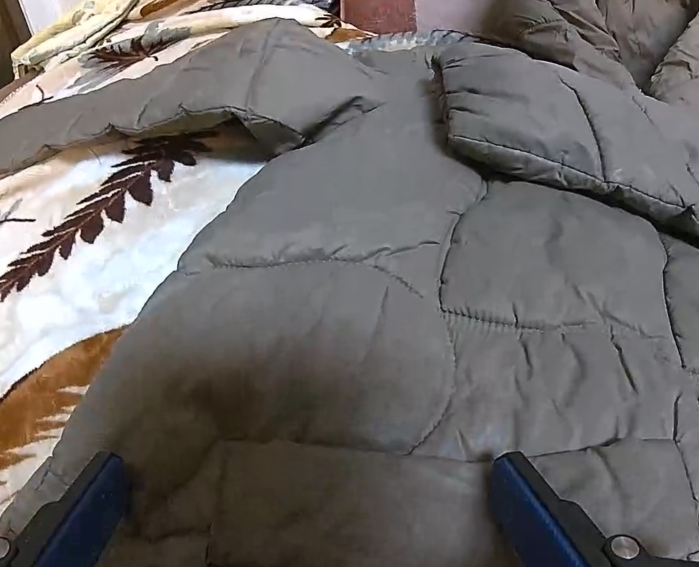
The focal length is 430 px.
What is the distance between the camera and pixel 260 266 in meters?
0.15

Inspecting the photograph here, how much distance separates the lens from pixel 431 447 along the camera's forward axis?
0.10 metres

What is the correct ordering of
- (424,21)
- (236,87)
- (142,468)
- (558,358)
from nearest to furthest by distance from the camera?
(142,468), (558,358), (236,87), (424,21)

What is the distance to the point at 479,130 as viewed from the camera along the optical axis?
0.19 m

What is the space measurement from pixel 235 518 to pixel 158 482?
25mm

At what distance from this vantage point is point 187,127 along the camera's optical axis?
0.22 m

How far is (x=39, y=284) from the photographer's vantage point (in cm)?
18.9

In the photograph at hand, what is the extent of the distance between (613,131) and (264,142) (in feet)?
0.61

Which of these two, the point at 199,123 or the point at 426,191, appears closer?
the point at 426,191

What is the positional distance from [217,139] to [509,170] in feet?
0.60

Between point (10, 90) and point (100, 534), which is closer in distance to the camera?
point (100, 534)

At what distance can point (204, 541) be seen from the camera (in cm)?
9.0

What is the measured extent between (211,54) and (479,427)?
0.937 ft

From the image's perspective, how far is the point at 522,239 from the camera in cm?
15.4

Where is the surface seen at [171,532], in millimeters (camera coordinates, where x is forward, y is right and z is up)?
(92, -47, -66)

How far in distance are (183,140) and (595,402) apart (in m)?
0.28

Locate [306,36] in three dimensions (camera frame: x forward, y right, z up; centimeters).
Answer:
(26.0, -2.6, 17.2)

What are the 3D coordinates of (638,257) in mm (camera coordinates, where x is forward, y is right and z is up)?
(156, 126, 15)

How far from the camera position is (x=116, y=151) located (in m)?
0.26

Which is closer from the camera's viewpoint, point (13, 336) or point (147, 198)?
point (13, 336)

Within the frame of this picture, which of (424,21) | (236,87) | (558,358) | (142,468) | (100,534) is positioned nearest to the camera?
(100,534)

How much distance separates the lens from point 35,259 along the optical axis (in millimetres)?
203

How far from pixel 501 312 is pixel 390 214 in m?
0.06
